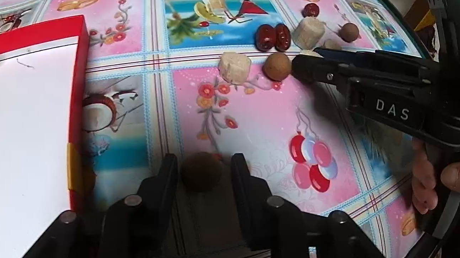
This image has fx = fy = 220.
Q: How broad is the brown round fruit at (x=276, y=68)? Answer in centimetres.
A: 2.0 centimetres
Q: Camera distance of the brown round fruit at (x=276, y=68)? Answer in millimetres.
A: 150 millimetres
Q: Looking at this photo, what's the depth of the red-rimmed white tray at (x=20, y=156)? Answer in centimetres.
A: 10.4 centimetres
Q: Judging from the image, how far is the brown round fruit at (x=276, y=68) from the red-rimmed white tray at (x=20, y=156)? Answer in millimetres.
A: 190 millimetres
